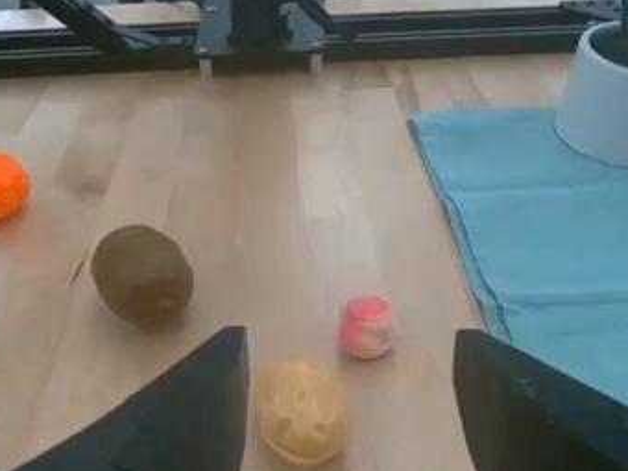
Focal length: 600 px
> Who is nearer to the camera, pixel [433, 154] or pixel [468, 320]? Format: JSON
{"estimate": "pixel [468, 320]"}
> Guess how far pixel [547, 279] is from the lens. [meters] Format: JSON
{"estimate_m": 0.367}
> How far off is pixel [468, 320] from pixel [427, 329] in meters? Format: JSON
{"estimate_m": 0.025}
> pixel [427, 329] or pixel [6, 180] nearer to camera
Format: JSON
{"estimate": "pixel [427, 329]"}
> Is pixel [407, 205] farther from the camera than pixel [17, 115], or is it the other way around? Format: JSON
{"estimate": "pixel [17, 115]"}
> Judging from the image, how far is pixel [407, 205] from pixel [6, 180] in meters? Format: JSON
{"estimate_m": 0.278}
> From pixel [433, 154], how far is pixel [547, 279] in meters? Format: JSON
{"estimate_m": 0.148}
